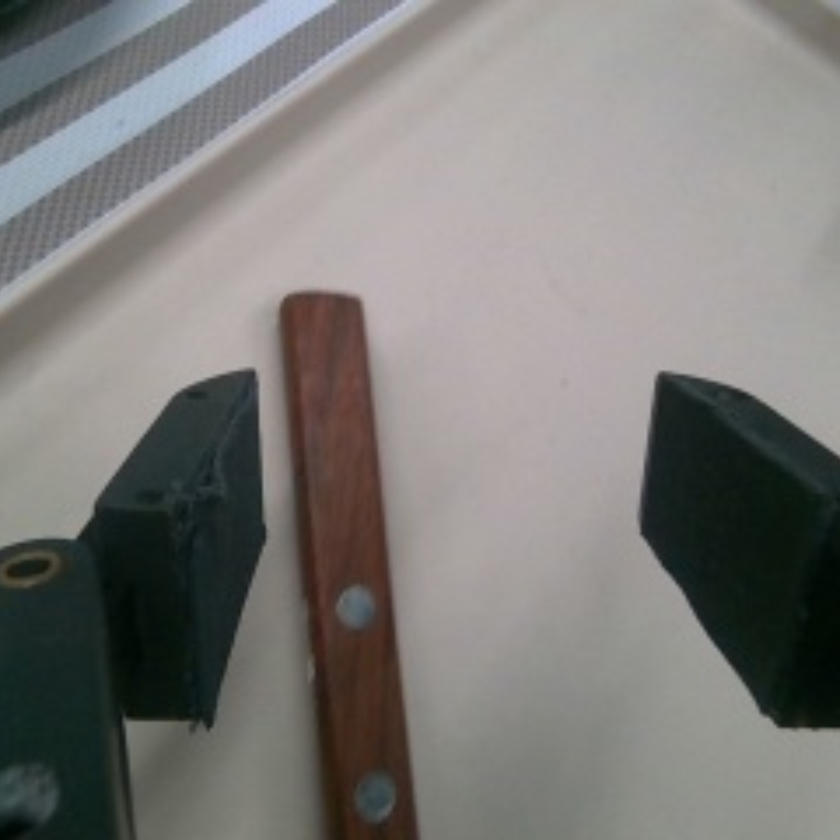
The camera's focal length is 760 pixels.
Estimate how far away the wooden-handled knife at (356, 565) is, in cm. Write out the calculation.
Actual size ~ 1.4 cm
Opposite edges: (304, 571), (387, 562)
Size in pixels = sqrt((387 - 304)**2 + (571 - 562)**2) = 83 px
Distance from the camera = focal length * actual size / size in pixels = 760 * 1.4 / 83 = 12.8 cm
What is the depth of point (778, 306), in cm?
19.2
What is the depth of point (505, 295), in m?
0.171
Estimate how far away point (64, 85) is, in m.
0.170
